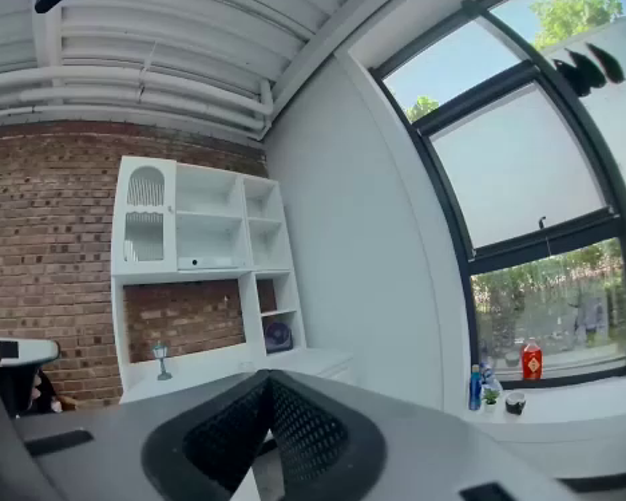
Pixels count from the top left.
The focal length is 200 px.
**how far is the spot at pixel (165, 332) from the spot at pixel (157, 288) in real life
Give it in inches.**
10.9

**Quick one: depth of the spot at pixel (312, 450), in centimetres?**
6.1

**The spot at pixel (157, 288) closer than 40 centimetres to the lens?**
No.

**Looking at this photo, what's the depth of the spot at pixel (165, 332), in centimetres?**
92.4

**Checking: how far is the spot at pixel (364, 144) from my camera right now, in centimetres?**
118.1

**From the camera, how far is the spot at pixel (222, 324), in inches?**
46.8

